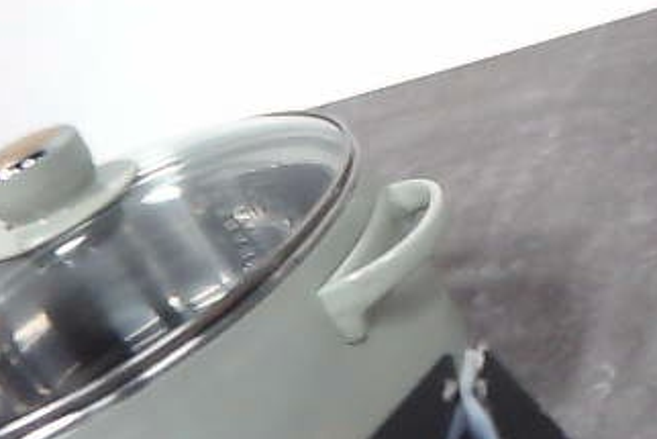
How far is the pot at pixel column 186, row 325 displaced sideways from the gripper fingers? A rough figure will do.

Left 9 centimetres.

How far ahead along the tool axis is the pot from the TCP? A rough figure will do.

14 centimetres.

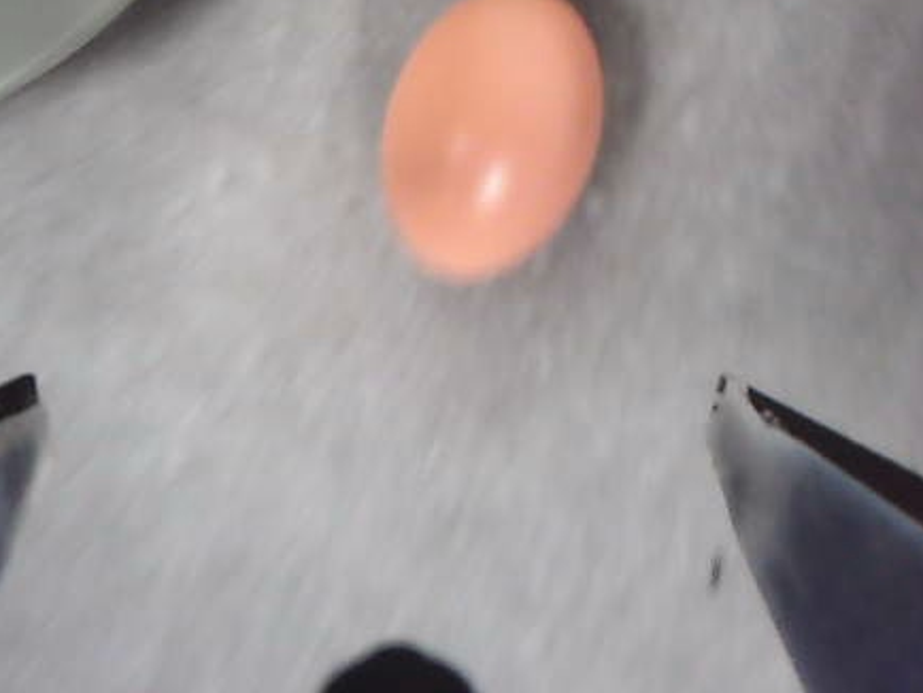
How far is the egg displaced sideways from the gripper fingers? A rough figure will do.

Right 2 centimetres.

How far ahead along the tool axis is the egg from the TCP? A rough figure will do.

6 centimetres.

